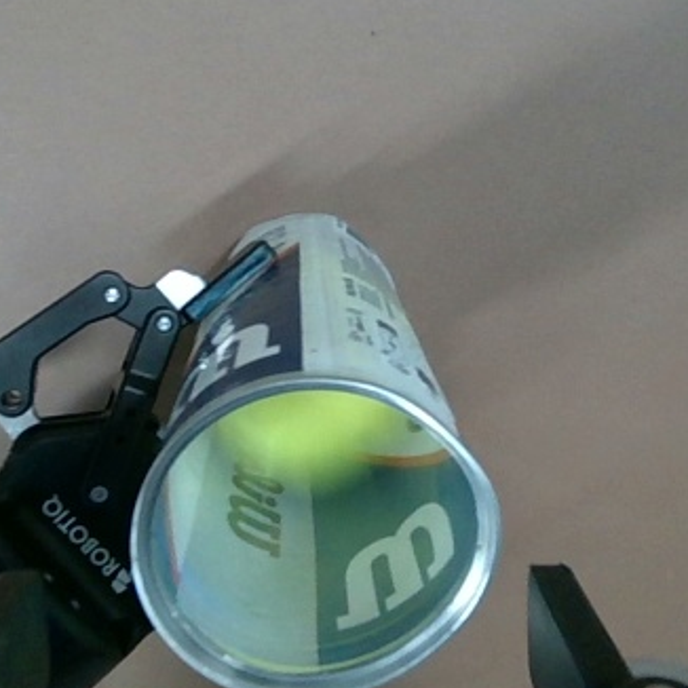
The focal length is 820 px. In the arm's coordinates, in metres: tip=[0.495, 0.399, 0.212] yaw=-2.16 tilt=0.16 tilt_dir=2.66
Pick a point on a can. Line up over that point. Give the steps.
Can: at (370, 334)
Spot straight below the gripper: (298, 394)
Error right in the picture ≈ 0.019 m
Error up in the picture ≈ 0.036 m
Picture right, in the arm's axes = (cos(yaw), sin(yaw)) = (cos(-2.16), sin(-2.16)) = (-0.556, -0.831)
Picture up, in the arm's axes = (-sin(yaw), cos(yaw)) = (0.831, -0.556)
Move = error right × picture right + error up × picture up = 0.019 × (-0.556, -0.831) + 0.036 × (0.831, -0.556) = (0.019, -0.036) m
New position = tip + move = (0.495, 0.399) + (0.019, -0.036) = (0.514, 0.363) m
Distance to move = √(0.019² + (-0.036)²) = 0.041 m
Lined up already (within 0.02 m)? 0.041 ≥ 0.02, so no
